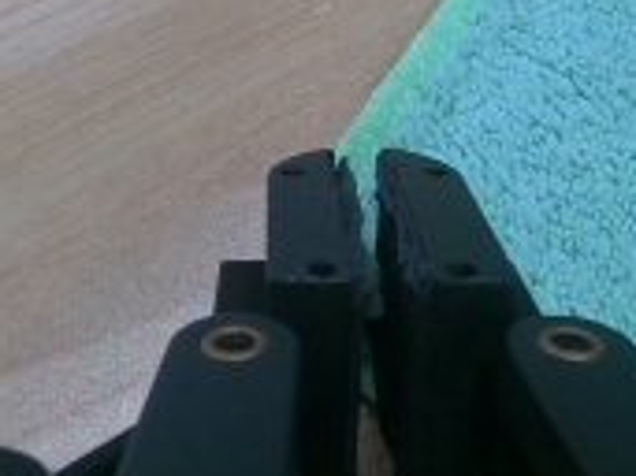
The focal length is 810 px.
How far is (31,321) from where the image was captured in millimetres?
107

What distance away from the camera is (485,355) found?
78 millimetres

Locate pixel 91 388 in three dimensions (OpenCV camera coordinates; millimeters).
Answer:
(-29, 19, 103)

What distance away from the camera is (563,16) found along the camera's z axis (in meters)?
0.13

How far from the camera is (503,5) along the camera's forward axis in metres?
0.14

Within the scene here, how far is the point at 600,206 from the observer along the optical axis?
0.353ft

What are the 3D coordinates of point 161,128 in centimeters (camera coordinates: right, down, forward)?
(-2.4, -1.7, 12.3)

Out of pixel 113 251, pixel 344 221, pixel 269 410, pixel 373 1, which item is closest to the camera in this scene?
pixel 269 410

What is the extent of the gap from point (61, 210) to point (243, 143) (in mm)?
28

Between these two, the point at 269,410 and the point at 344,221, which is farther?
the point at 344,221

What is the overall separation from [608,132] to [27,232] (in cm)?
8.3

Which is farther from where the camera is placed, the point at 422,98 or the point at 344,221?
the point at 422,98

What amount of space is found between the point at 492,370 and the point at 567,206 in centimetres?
3.7

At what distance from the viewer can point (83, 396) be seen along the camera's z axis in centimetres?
10.3

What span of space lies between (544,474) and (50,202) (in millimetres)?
80

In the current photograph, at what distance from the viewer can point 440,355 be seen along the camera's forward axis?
7.8cm

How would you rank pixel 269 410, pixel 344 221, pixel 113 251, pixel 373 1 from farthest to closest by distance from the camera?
pixel 373 1
pixel 113 251
pixel 344 221
pixel 269 410

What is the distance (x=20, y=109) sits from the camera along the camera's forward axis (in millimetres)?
122

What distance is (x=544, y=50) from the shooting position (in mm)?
125

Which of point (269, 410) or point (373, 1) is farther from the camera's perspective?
point (373, 1)

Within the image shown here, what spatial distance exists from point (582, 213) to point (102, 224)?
2.59 inches

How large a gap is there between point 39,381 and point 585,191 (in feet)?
0.25

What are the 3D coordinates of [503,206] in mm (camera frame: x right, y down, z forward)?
(24, -4, 107)
